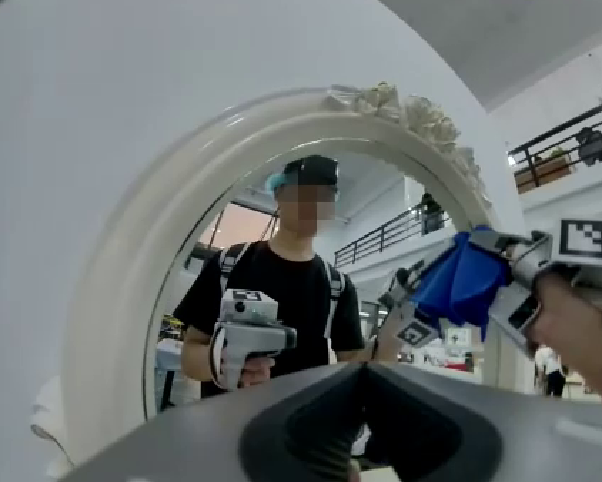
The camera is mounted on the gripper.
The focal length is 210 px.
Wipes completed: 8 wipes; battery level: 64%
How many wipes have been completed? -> 8 wipes
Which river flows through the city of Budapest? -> The Danube flows through Budapest.
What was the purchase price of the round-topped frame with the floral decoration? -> The photograph does not show what the frame cost, so I cannot tell.
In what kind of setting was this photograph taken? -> Indoors, in a white-walled space
how far behind the cloth at (464, 278), depth-wise, is the point at (395, 144)? Reply in plain English. -> The point at (395, 144) sits deeper in the scene than the cloth at (464, 278), by 41mm.
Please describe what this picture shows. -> A person in a black T-shirt and dark cap is reflected in a mirror with an ornate white frame, holding a gripper device, while a second gripper holds a blue item against the glass.
